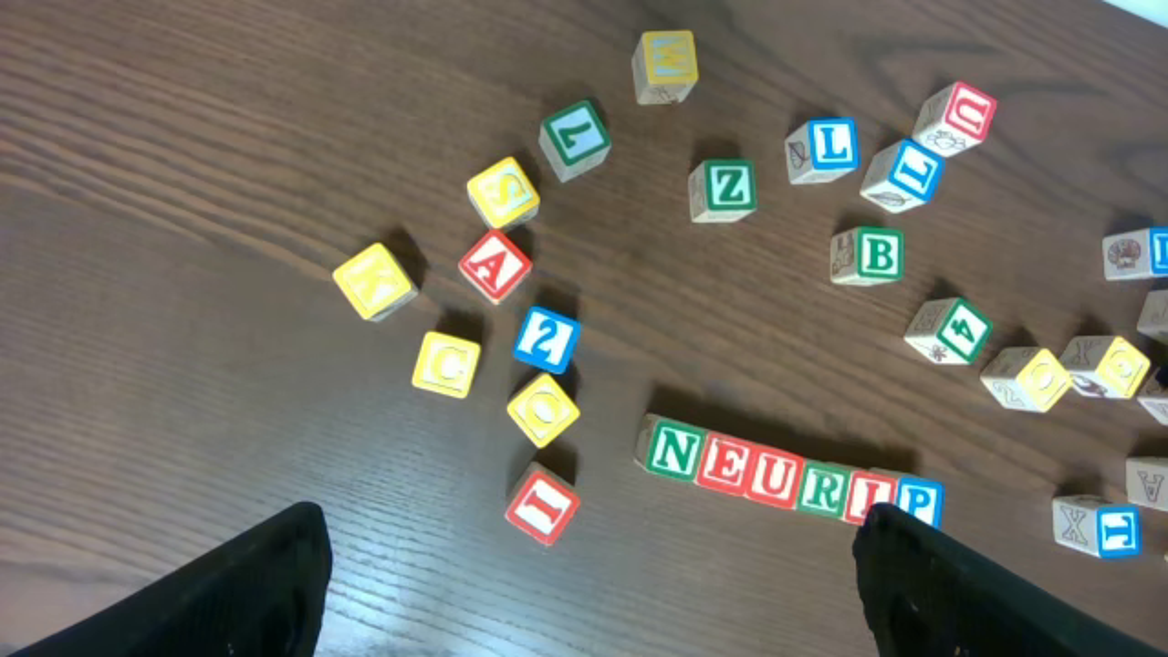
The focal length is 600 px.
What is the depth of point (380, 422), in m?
0.336
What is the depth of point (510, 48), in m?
0.356
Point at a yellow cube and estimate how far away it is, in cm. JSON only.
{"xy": [541, 409], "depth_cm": 32.0}
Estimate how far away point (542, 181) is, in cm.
35.4
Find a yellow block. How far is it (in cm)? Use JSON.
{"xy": [448, 356], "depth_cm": 31.3}
